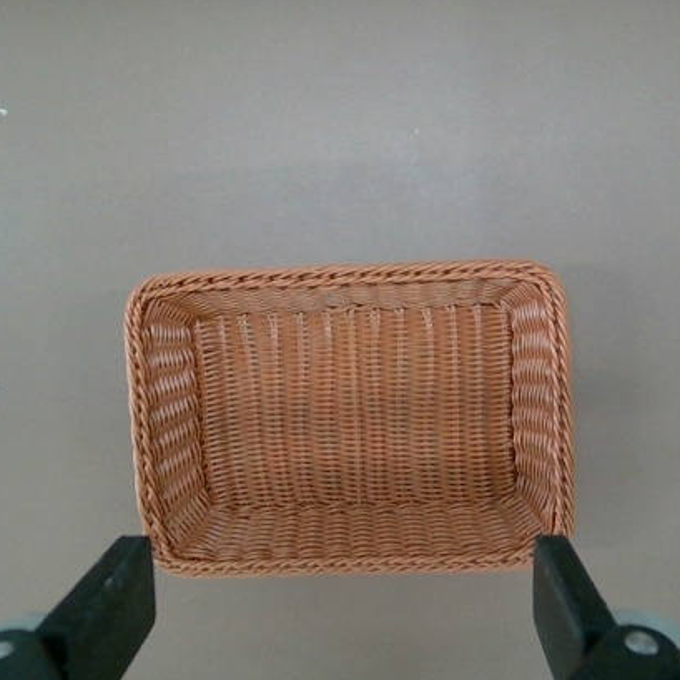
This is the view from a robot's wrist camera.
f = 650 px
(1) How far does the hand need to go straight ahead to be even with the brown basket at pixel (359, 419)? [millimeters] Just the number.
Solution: 389
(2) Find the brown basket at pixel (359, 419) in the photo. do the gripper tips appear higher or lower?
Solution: Lower.
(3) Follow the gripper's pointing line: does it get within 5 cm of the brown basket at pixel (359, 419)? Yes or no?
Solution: No.
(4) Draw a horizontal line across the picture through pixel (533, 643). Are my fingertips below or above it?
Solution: Above.
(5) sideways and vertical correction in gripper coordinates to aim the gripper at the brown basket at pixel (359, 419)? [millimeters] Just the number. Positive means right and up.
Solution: [-13, -70]
